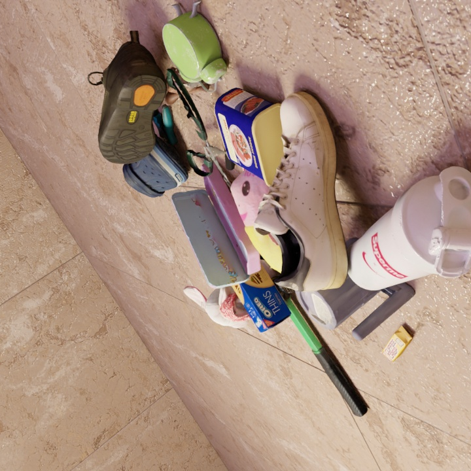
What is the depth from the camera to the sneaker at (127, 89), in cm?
97.2
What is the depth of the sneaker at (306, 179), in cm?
72.0
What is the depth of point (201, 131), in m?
0.913
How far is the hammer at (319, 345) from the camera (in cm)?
113.4
